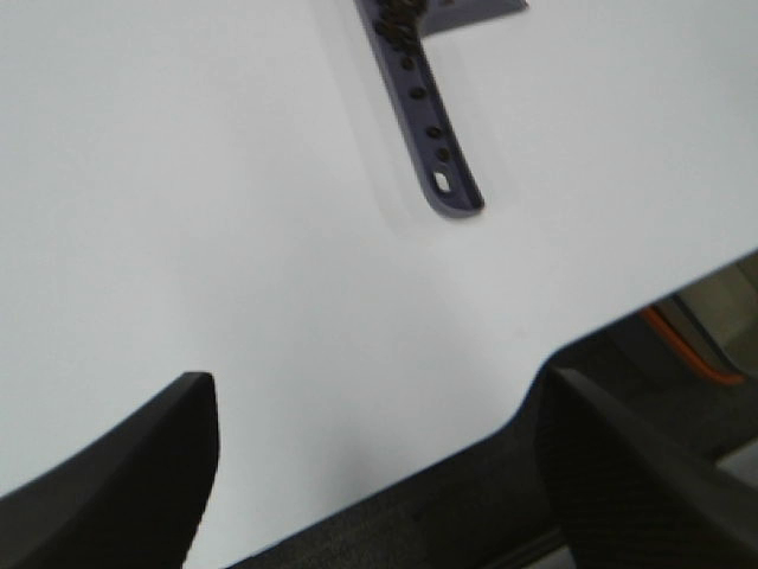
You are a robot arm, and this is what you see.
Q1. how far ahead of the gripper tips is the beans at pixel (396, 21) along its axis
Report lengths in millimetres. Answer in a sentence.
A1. Along the tool axis, the beans at pixel (396, 21) sits beyond the tool tip by 332 millimetres.

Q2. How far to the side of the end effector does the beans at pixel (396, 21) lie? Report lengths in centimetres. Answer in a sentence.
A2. The left/right gap between the gripper fingers and the beans at pixel (396, 21) measures 1.8 centimetres to the right.

